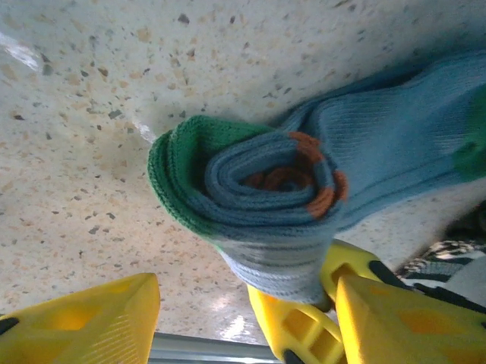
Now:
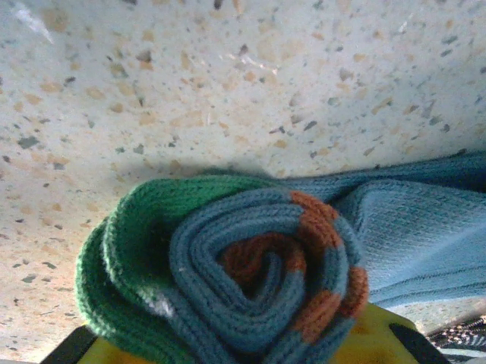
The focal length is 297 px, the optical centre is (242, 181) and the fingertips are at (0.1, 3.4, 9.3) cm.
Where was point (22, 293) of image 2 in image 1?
[86, 244]
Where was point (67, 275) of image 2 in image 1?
[122, 225]
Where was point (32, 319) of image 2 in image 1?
[88, 272]
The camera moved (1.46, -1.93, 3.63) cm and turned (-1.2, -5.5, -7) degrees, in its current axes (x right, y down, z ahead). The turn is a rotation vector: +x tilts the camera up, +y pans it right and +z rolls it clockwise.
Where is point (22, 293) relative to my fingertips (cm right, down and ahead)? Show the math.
In image 1: (86, 244)
Lens distortion: small
With the camera's turn undone = (86, 244) rotated by (1.2, 5.5, 7) degrees = (115, 218)
Disparity in x = 115 - 22 = 93 px
Pixels from centre = 115 - 242 = -127 px
Depth = (focal length * move right - pixels from centre * move ahead) / disparity = (297 * 1.46 - (-127) * 3.63) / 93 = (433.62 - (-461.01)) / 93 = 894.63 / 93 = 9.6 cm
Right of the camera ~ -7.3 cm
Down from the camera ~ 3.7 cm
Offset = (right, down, depth) - fingertips = (-7.3, 3.7, 9.6) - (0.1, 3.4, 9.3) = (-7.4, 0.3, 0.3) cm
Between the fingers? no
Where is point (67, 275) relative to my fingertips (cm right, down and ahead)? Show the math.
In image 1: (122, 225)
Lens distortion: small
With the camera's turn undone = (122, 225) rotated by (1.2, 5.5, 7) degrees = (150, 205)
Disparity in x = 150 - 67 = 83 px
Pixels from centre = 150 - 242 = -92 px
Depth = (focal length * move right - pixels from centre * move ahead) / disparity = (297 * 1.46 - (-92) * 3.63) / 83 = (433.62 - (-333.96)) / 83 = 767.58 / 83 = 9.2 cm
Right of the camera ~ -5.6 cm
Down from the camera ~ 3.0 cm
Offset = (right, down, depth) - fingertips = (-5.6, 3.0, 9.2) - (0.1, 3.4, 9.3) = (-5.7, -0.4, -0.1) cm
Between the fingers? no
